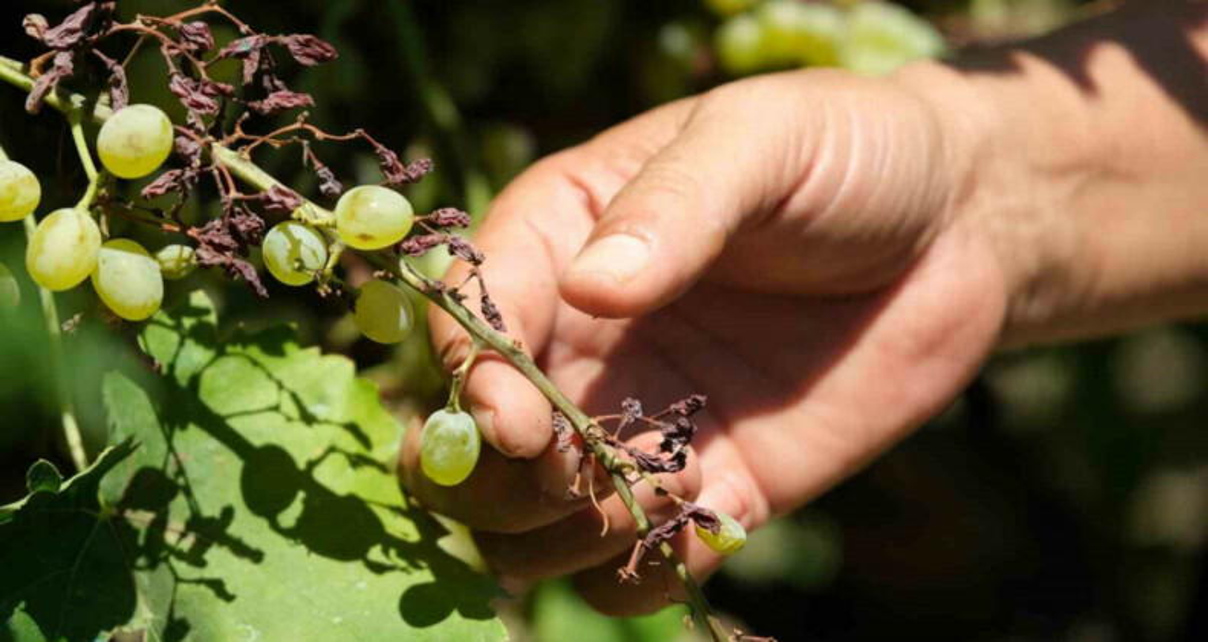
**Could you check if the green grape at <63, 249> is closer to the camera than 1000mm?**
Yep.

**Measure the straight-line distance from the spot at <835, 236> to the spot at <43, 512>.**
Approx. 255mm.

**Need to know the nearer one: the spot at <292, 440> or the spot at <872, 145>.**
The spot at <292, 440>.

**Which is at a greater distance from the camera, the spot at <43, 512> or the spot at <835, 236>?**
The spot at <835, 236>.

